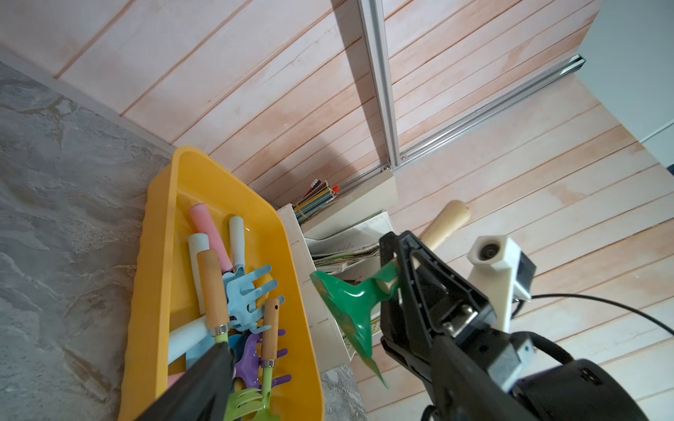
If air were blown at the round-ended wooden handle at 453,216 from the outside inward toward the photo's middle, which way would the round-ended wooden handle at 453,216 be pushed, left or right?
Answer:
left
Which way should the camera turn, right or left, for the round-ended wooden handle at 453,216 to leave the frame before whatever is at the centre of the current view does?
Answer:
left
